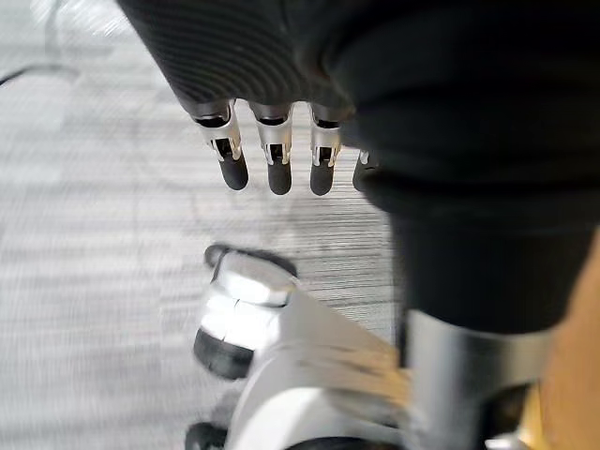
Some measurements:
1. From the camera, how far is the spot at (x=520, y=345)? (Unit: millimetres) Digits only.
59
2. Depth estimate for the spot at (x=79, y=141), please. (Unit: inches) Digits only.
22.3
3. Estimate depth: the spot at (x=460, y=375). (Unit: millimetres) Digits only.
64
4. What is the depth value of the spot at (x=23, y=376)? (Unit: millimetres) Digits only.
508
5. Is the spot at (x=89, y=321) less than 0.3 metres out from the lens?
No
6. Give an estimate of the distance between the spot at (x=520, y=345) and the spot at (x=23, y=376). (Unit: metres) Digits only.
0.756
